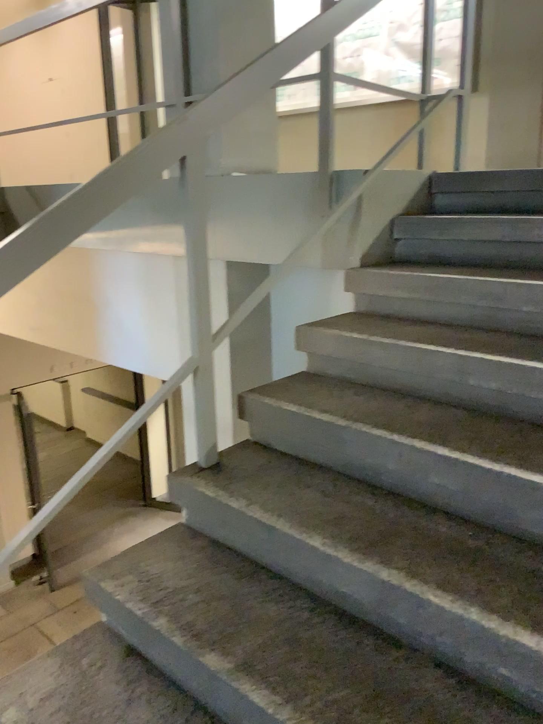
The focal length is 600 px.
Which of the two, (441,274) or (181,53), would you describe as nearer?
(441,274)

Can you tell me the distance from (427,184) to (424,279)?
2.10 ft

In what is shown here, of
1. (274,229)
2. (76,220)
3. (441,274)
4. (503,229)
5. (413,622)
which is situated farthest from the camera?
(274,229)

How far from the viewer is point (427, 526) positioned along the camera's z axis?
54.5 inches

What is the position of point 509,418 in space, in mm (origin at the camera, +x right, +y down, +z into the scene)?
(621, 168, 1563)

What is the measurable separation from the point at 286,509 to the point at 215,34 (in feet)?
6.75

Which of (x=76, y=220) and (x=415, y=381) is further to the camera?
(x=415, y=381)

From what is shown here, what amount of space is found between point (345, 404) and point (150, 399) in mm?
555

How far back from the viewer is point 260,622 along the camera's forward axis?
4.35 ft

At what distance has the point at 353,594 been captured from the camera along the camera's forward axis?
1300 mm

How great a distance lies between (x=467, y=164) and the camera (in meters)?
2.55

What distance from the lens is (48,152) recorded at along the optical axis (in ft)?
11.1

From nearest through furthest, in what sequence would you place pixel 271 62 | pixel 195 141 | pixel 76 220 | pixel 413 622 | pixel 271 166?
pixel 413 622, pixel 76 220, pixel 195 141, pixel 271 62, pixel 271 166

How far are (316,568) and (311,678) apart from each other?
9.0 inches

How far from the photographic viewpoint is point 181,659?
1295 millimetres

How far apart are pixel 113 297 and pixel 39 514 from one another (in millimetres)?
2701

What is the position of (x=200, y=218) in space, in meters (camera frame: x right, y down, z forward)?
(-0.18, -0.36, 1.60)

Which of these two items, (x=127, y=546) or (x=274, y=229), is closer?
(x=127, y=546)

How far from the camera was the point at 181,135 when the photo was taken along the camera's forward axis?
1452 millimetres

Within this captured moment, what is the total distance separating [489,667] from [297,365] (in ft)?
6.52

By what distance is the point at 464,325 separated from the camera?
192 cm

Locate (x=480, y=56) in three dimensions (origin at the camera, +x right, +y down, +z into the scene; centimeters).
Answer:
(85, -121, 244)

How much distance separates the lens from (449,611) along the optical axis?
1.13 metres
